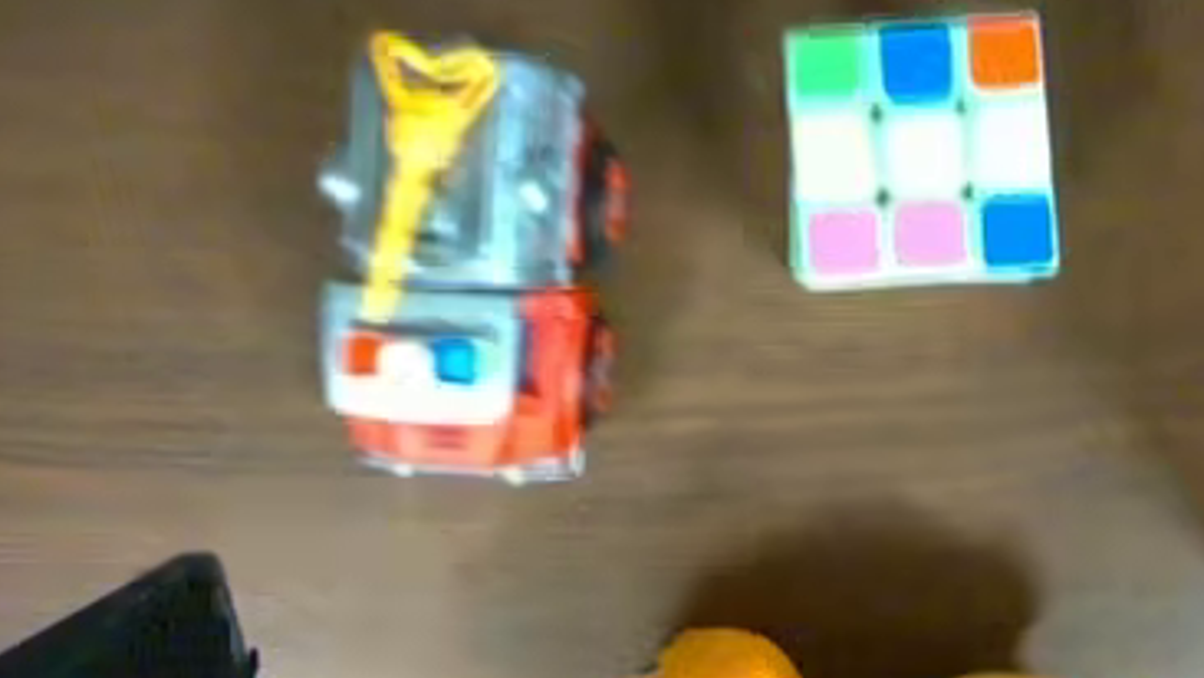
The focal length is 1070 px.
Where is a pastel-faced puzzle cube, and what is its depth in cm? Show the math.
Location: (912, 93)
Endpoints: (916, 20), (927, 280)
Apparent size = √((927 − 916)² + (280 − 20)²) = 260 px
Real size ≈ 5.8 cm
Distance = focal length × real size ÷ apparent size = 1070 × 5.8 ÷ 260 = 23.9 cm
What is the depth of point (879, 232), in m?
0.239
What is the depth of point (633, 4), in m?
0.298
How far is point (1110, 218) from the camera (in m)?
0.292
